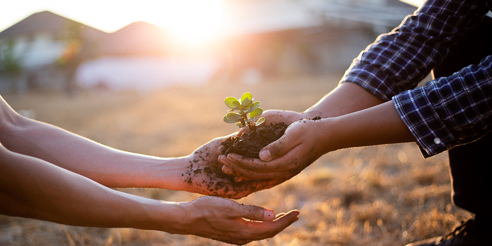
Question: Need depth of the spot at [55, 150] from the camera. Tell me briefly.
Answer: 59.5 cm, roughly.

Question: Depth estimate for the shirt cuff at [423, 122], please. Tell me briefly.
Answer: About 48.7 cm from the camera.

Question: Quick one: depth of the dark soil clump? Answer in a sentence.
Answer: I'd estimate 57.9 cm.

Question: Not the pixel distance, the real one: how far is the spot at [120, 164] from the spot at [243, 150]? Answer in a sentence.
Answer: That's roughly 24.6 cm.

Question: What's the range from the camera to the spot at [243, 150]? Answer in a sentence.
Answer: I'd say 55.5 cm.

Question: How far is the shirt cuff at [423, 122] to the dark soil clump at [253, 140]? Tell me briefly.
Answer: Estimated: 26.6 cm.

